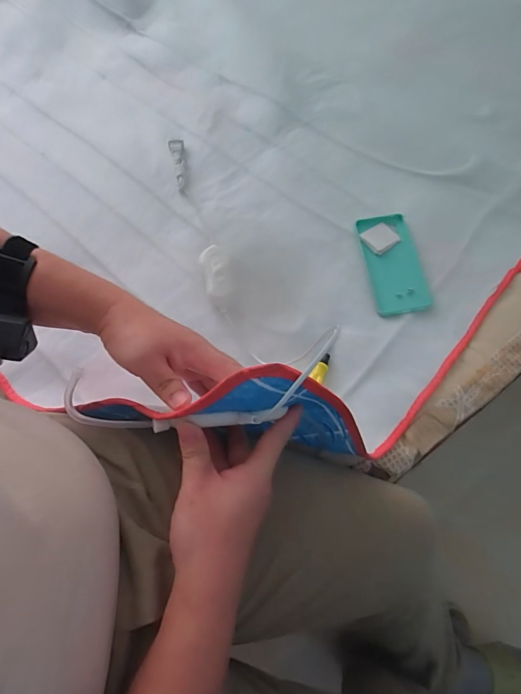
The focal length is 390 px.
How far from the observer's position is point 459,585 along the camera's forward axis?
742 mm

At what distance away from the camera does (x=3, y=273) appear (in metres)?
0.31

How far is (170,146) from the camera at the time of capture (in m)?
0.65

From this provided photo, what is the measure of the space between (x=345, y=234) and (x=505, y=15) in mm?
592

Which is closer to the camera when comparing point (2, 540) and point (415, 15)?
point (2, 540)

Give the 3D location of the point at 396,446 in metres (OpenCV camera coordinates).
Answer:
(0.155, 0.114, 0.445)

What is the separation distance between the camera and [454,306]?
53.3 cm

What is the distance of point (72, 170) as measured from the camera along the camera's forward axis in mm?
632

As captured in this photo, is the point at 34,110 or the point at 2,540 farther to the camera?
the point at 34,110

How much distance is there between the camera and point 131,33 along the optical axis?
804 millimetres

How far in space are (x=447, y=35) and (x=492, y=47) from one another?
0.313 feet

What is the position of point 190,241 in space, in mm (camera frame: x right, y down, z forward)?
(-105, -159, 583)

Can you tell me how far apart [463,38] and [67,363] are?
0.92 m

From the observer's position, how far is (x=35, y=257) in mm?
332

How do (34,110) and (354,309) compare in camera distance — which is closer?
(354,309)

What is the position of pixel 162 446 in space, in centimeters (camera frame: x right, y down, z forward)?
(-9.1, 9.2, 36.2)

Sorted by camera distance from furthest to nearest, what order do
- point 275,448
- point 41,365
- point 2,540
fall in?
1. point 41,365
2. point 275,448
3. point 2,540

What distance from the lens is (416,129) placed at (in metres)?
0.63

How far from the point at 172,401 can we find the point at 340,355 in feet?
0.86

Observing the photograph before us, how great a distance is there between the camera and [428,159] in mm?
611

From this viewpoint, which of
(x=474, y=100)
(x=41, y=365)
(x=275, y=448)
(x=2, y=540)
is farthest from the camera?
(x=474, y=100)

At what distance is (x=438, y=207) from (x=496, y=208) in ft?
0.28

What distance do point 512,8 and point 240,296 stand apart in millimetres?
799
